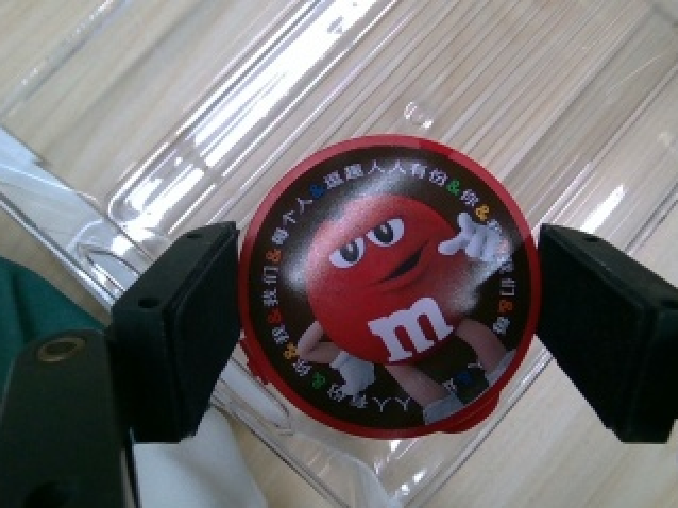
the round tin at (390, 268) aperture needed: 6.2cm
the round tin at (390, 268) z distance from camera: 9.3cm
